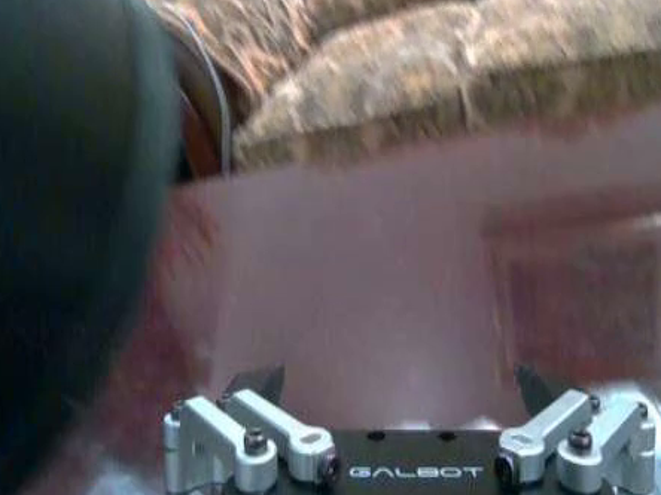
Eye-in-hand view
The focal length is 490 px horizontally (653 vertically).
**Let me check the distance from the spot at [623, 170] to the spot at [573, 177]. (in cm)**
Taking depth into account, the spot at [623, 170] and the spot at [573, 177] are 4.1 cm apart.

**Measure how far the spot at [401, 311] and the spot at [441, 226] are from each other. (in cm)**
Between the spot at [401, 311] and the spot at [441, 226], the distance is 9.8 cm.

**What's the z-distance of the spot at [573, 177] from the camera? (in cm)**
The camera sees the spot at [573, 177] at a depth of 42.4 cm.

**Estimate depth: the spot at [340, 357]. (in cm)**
The distance from the camera to the spot at [340, 357] is 34.4 cm.

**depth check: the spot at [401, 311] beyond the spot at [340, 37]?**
No

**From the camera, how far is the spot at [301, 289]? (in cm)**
Along the camera's viewing axis, the spot at [301, 289] is 42.6 cm out.

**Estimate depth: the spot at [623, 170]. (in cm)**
Along the camera's viewing axis, the spot at [623, 170] is 40.7 cm out.

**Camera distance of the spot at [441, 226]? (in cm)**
The depth of the spot at [441, 226] is 43.0 cm.

